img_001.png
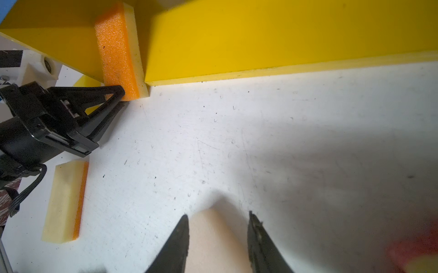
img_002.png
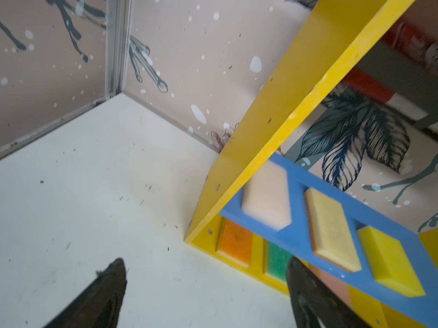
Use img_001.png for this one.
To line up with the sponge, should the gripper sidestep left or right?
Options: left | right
left
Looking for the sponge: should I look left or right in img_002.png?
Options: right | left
right
